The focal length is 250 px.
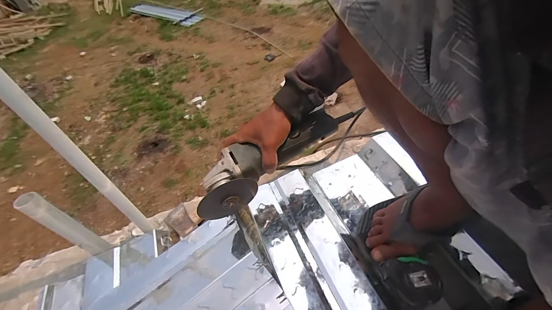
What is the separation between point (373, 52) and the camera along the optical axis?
211mm

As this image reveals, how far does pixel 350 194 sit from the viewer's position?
567 millimetres

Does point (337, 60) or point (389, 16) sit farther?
point (337, 60)

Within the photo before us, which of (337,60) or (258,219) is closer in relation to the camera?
(337,60)

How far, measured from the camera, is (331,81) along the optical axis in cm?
40.4

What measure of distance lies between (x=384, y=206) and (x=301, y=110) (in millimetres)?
285

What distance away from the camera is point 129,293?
41.6 centimetres

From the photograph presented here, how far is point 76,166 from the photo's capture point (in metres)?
0.38

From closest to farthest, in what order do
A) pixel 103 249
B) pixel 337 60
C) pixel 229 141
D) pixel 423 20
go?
1. pixel 423 20
2. pixel 337 60
3. pixel 229 141
4. pixel 103 249

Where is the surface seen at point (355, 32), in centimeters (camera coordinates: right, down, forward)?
(6.5, -10.1, 20.5)

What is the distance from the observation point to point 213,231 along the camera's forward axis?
45.6 cm

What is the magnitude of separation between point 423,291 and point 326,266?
0.16 meters

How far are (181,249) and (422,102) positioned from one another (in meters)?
0.43

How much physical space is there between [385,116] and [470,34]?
137 millimetres

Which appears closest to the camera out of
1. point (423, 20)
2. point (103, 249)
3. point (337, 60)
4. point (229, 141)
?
point (423, 20)

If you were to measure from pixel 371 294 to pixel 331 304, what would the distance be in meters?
0.07

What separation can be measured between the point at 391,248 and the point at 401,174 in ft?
0.55

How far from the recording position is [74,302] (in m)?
0.50

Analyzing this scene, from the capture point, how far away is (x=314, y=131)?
445 millimetres

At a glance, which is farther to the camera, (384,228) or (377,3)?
(384,228)

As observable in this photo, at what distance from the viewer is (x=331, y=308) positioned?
0.40 m

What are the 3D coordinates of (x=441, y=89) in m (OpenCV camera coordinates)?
(0.137, -0.054, 0.206)

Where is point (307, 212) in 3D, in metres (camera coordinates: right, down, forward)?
(0.065, 0.119, 0.513)
